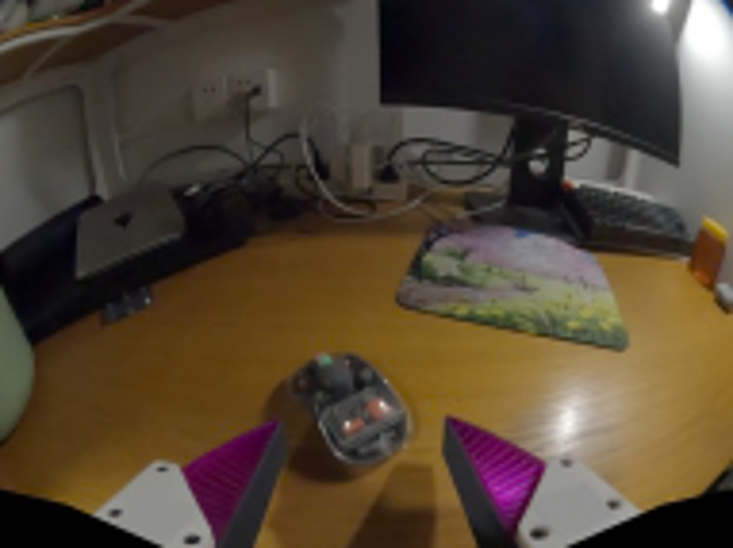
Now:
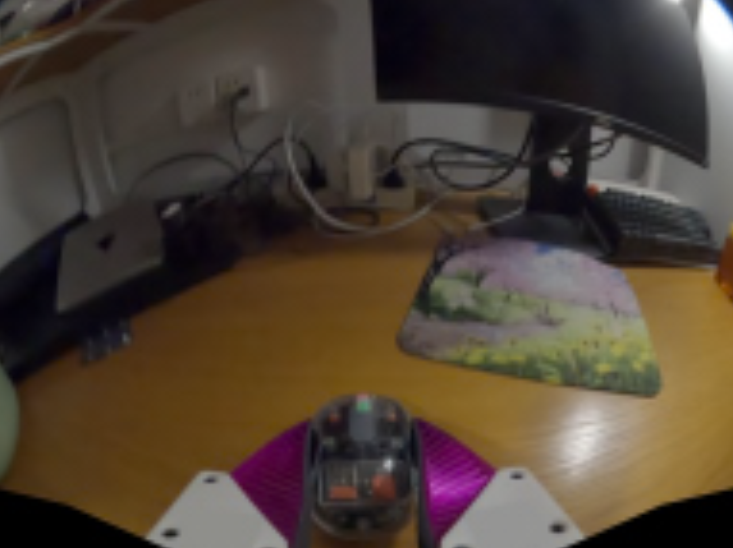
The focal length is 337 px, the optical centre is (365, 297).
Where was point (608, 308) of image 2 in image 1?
[578, 281]
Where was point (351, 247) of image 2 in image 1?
[352, 229]
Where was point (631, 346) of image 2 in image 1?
[599, 311]
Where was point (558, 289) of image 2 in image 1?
[533, 265]
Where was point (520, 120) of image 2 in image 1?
[502, 124]
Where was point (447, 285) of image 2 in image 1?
[436, 258]
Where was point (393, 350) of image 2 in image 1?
[392, 305]
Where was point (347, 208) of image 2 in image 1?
[347, 198]
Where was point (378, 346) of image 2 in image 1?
[378, 303]
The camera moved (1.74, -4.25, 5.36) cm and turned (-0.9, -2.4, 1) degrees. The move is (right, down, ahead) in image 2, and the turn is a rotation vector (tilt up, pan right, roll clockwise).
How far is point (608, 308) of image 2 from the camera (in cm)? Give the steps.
Match in image 1: (578, 281)
Lens distortion: too large to triangulate
Estimated depth ≈ 29.7 cm
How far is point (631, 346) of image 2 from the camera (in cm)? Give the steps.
Match in image 1: (599, 311)
Lens distortion: too large to triangulate
Estimated depth ≈ 25.1 cm
